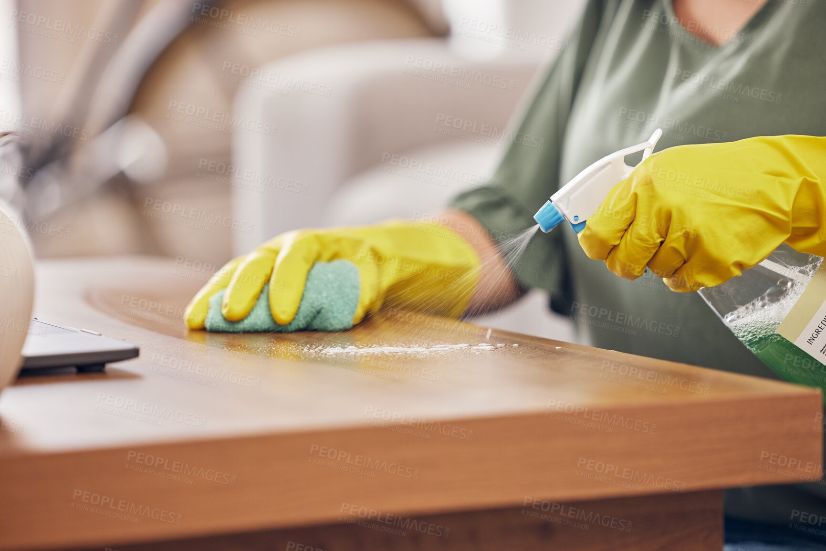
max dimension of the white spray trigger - 10.6 centimeters
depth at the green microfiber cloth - 84.5 centimeters
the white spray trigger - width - 2.5 centimeters
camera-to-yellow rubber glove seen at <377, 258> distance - 94.6 centimeters
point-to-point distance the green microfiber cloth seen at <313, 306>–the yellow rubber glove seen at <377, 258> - 11.7 centimeters
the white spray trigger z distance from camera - 75.6 centimeters
